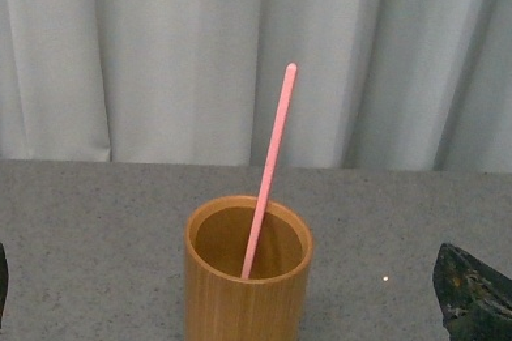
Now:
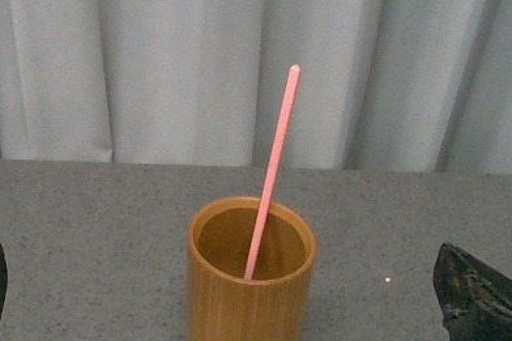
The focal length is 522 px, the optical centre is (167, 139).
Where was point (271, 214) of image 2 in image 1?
[268, 213]
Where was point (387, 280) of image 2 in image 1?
[385, 278]
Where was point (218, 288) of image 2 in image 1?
[215, 287]
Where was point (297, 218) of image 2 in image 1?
[294, 217]
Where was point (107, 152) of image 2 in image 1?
[105, 151]
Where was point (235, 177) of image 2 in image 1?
[233, 176]
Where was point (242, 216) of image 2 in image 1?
[239, 215]
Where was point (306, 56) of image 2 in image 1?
[303, 55]
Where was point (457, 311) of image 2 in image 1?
on the gripper
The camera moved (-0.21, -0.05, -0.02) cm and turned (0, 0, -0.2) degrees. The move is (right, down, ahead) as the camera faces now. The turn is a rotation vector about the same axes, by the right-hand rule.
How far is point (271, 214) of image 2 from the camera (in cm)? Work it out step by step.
Same point in image 1: (268, 213)
Lens distortion: small
Without the rotation = (268, 213) rotated by (0, 0, 0.2) degrees = (268, 213)
Disparity in x = 268 - 271 = -3 px, too small to triangulate
Depth by eye ≈ 36.0 cm
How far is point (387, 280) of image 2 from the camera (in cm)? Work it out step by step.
Same point in image 1: (385, 278)
Lens distortion: small
Without the rotation = (385, 278) rotated by (0, 0, 0.2) degrees = (385, 279)
Disparity in x = 385 - 387 = -2 px, too small to triangulate
Depth by eye ≈ 47.2 cm
